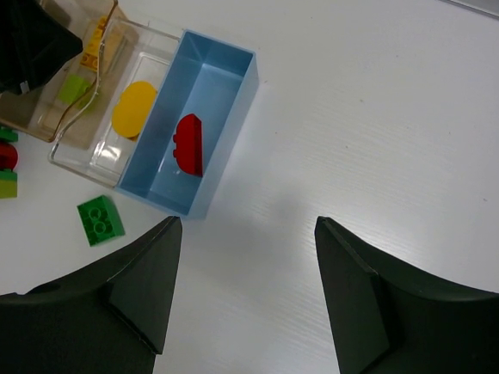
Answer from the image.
Which side of the frame, left or right, holds the green brick at pixel x=99, y=216?
Answer:
left
If this photo were printed and then turned round through a full circle, which side would the green brick at pixel x=99, y=216 be on, left or right?
Answer:
left
